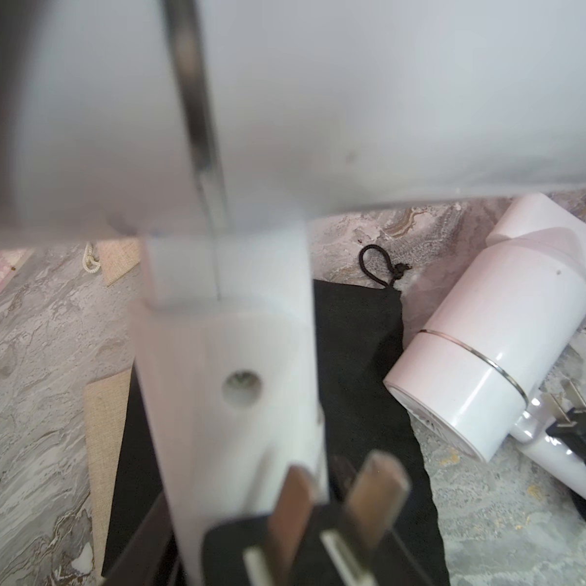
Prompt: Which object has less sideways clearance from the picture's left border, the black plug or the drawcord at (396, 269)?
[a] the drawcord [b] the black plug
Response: a

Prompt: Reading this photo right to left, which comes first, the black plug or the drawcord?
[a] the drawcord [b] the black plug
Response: b

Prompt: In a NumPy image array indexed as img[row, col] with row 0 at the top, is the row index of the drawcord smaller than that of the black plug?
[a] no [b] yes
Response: b

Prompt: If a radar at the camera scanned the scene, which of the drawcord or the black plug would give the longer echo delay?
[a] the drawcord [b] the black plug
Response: a

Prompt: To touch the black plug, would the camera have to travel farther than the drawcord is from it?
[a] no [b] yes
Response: a

